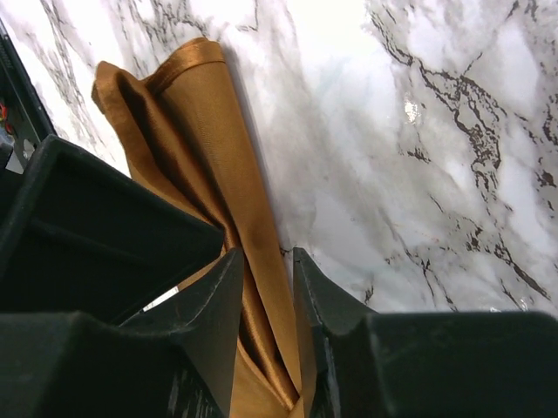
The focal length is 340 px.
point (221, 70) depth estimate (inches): 5.7
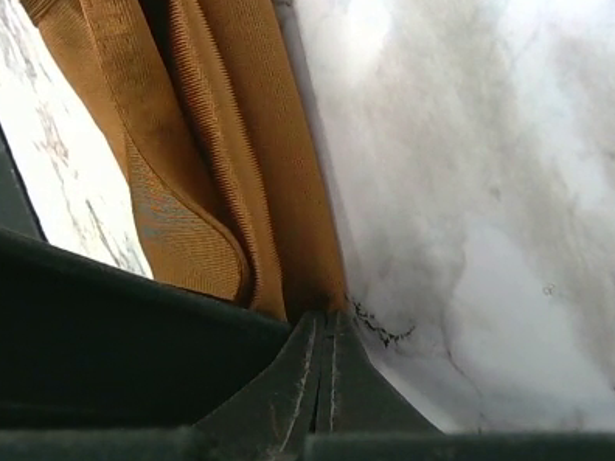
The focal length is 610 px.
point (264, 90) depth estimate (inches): 5.4
